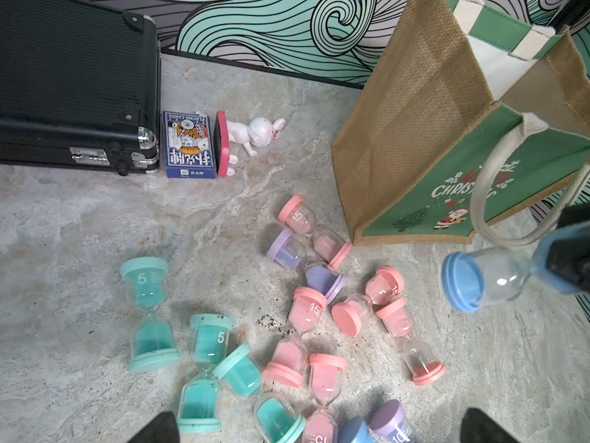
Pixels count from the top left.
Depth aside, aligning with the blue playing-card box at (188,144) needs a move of 6.7in left and 1.7in up.
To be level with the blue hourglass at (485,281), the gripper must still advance 4.4in.
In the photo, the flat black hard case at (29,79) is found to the left of the gripper.
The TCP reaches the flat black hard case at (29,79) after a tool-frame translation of 11.7in left, 4.4in up and 10.8in forward.
